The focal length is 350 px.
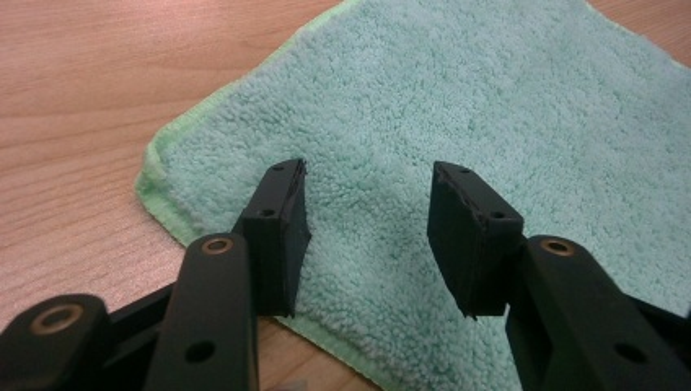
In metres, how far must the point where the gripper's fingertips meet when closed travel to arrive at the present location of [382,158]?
0.018

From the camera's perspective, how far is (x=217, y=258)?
0.219 ft

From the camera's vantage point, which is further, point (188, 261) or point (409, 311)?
point (409, 311)

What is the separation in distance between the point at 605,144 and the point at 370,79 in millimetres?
119

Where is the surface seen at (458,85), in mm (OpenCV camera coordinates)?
(49, -46, 148)

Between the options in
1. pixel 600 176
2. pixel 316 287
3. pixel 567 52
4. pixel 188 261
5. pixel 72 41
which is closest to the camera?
pixel 188 261

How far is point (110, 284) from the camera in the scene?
8.9cm

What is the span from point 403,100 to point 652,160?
133 millimetres

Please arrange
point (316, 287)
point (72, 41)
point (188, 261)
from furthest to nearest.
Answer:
point (72, 41)
point (316, 287)
point (188, 261)

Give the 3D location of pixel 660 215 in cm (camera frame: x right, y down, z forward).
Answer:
(13.7, 0.9, 15.1)

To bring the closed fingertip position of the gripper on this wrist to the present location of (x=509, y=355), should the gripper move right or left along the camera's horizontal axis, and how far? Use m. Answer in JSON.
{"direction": "right", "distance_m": 0.036}

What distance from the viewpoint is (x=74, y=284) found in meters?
0.087

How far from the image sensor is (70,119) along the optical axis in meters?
0.102

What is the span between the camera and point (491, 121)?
14.5 centimetres

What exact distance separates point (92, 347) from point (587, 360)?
70 mm

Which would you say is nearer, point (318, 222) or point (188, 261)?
point (188, 261)

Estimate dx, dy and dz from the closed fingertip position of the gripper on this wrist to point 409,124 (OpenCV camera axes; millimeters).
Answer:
(13, -32, 15)

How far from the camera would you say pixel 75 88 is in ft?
0.349

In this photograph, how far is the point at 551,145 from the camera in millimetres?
151

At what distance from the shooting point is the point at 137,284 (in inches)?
3.59

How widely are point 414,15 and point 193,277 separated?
14.9 cm

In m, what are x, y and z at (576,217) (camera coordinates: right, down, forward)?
(0.089, 0.009, 0.134)

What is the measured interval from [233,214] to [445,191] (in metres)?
0.055

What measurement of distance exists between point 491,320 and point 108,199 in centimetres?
11.3

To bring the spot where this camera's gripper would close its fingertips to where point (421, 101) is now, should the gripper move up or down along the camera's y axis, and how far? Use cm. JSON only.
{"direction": "up", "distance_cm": 4.2}

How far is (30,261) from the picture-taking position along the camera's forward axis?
0.086 metres

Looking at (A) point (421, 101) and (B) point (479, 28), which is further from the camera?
(B) point (479, 28)
